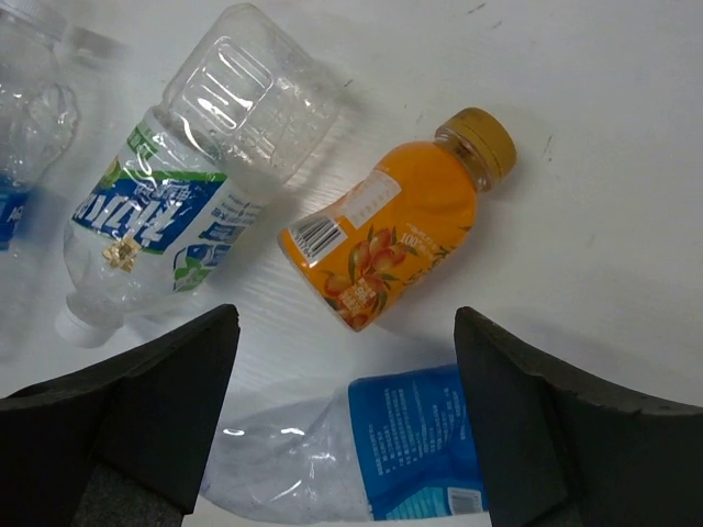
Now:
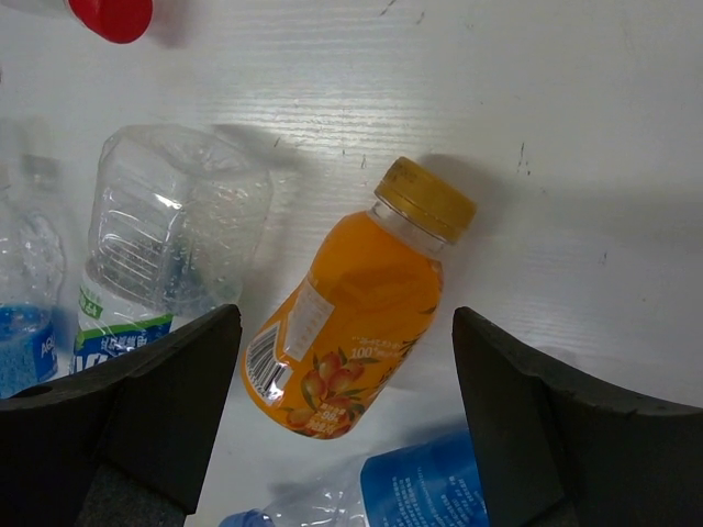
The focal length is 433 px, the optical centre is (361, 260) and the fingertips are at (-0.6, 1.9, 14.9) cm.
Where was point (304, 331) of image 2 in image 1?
[370, 202]
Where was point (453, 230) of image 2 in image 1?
[499, 169]
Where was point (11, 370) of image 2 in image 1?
out of view
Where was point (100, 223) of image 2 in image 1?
[194, 71]
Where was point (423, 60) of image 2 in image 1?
[490, 56]
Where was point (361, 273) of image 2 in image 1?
[427, 173]
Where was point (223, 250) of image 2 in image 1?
[283, 145]
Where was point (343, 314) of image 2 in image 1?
[404, 201]
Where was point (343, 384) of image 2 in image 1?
[384, 265]
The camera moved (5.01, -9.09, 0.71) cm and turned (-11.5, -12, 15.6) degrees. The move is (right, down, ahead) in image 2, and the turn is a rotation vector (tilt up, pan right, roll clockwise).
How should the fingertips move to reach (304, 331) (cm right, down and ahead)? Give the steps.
In image 1: (370, 202)
Lens distortion: small
Corrected for the turn = (370, 202) rotated by (11.5, 12, -15.6) degrees = (435, 95)
Shift in y = 95 - 331 = -236 px
Pixels from centre = 95 - 260 = -165 px
Depth = (focal length * move down - pixels from centre * move ahead) / shift = (433 * (-9.09) - (-165) * 0.71) / (-236) = (-3935.97 - (-117.15)) / (-236) = -3818.82 / (-236) = 16.2 cm
Right of the camera = (x - centre x) * depth / focal length = (304 - 361) * 16.2 / 433 = -2.1 cm
Down from the camera = (y - centre y) * depth / focal length = (331 - 260) * 16.2 / 433 = 2.7 cm
From the fingertips = (right, down, depth) - fingertips = (-2.1, 2.7, 16.2) - (-0.6, 1.9, 14.9) = (-1.5, 0.8, 1.3) cm
Would the fingertips close on that exact spot? maybe
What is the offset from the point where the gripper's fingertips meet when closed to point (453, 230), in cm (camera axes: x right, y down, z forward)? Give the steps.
In image 1: (499, 169)
Lens distortion: small
Corrected for the turn = (499, 169) rotated by (11.5, 12, -15.6) degrees = (574, 5)
Shift in y = 5 - 230 = -225 px
Pixels from centre = 5 - 260 = -255 px
Depth = (focal length * move down - pixels from centre * move ahead) / shift = (433 * (-9.09) - (-255) * 0.71) / (-225) = (-3935.97 - (-181.05)) / (-225) = -3754.92 / (-225) = 16.7 cm
Right of the camera = (x - centre x) * depth / focal length = (453 - 361) * 16.7 / 433 = 3.5 cm
Down from the camera = (y - centre y) * depth / focal length = (230 - 260) * 16.7 / 433 = -1.2 cm
From the fingertips = (right, down, depth) - fingertips = (3.5, -1.2, 16.7) - (-0.6, 1.9, 14.9) = (4.1, -3.1, 1.8) cm
Would the fingertips close on that exact spot? no
